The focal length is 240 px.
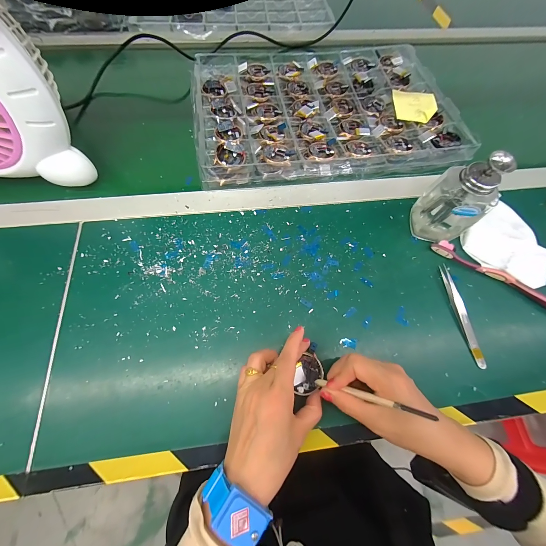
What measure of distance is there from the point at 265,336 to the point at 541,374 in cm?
32.7

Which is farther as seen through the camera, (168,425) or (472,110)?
(472,110)

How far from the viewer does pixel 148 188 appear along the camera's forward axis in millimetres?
580

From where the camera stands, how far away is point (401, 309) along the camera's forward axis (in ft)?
1.015

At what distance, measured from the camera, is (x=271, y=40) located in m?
0.527

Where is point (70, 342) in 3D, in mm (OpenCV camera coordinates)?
(-227, 78, 274)

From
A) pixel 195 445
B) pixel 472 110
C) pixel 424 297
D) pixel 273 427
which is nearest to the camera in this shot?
pixel 273 427

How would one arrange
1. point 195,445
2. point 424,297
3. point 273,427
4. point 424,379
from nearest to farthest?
point 273,427, point 195,445, point 424,379, point 424,297

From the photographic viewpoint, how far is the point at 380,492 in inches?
12.49

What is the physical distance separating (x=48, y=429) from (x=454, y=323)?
46.4cm

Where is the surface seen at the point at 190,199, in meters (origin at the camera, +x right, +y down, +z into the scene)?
(-0.122, -0.109, 0.360)

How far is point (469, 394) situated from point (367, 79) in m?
0.539

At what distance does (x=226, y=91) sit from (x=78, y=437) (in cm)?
53.7

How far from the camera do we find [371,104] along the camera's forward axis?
0.447 meters

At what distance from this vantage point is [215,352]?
0.281 metres

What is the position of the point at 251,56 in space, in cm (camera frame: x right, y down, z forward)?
(-4.2, -42.3, 47.8)

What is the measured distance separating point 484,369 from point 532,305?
120mm

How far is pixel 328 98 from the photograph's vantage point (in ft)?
1.478

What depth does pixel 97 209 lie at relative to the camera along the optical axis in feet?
1.143

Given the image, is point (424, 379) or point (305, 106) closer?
point (424, 379)

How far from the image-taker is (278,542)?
291 millimetres

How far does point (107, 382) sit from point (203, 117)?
39.5 centimetres

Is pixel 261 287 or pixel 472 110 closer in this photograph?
pixel 261 287
